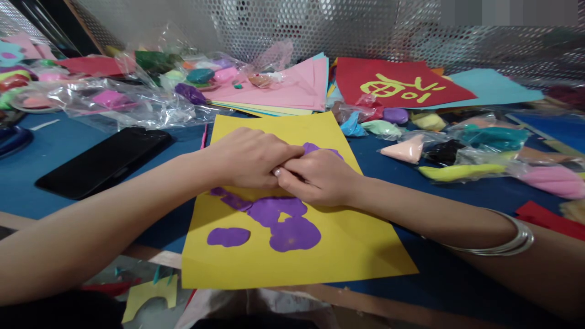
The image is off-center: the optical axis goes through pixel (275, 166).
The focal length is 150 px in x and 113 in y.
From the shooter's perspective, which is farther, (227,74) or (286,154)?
(227,74)

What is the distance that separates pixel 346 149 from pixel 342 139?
0.023 m

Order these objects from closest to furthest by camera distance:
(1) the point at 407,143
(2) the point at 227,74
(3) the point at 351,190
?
(3) the point at 351,190, (1) the point at 407,143, (2) the point at 227,74

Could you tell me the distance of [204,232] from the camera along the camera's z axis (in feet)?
0.485

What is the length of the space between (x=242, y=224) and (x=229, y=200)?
1.51 inches

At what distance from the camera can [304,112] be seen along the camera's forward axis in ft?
0.933

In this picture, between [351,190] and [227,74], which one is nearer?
[351,190]

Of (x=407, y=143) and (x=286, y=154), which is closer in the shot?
(x=286, y=154)

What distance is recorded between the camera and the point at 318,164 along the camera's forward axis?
0.438 ft

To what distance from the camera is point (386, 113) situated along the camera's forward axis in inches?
10.73

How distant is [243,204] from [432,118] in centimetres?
36.7

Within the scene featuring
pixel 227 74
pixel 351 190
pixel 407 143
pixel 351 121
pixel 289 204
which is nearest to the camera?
pixel 351 190

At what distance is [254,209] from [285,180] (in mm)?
65

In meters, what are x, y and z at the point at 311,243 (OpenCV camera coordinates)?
(0.035, 0.100, 0.142)

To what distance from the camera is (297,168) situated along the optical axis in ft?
0.454

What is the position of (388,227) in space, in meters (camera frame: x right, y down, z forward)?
(0.119, 0.086, 0.154)

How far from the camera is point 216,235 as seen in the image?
0.146m

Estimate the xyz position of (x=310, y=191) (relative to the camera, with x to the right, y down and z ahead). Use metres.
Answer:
(0.030, 0.029, 0.127)

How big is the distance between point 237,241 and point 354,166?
187mm

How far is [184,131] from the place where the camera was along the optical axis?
25.5 cm

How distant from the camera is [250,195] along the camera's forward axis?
6.82 inches

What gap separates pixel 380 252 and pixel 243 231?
0.443 ft

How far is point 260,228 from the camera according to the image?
5.92 inches
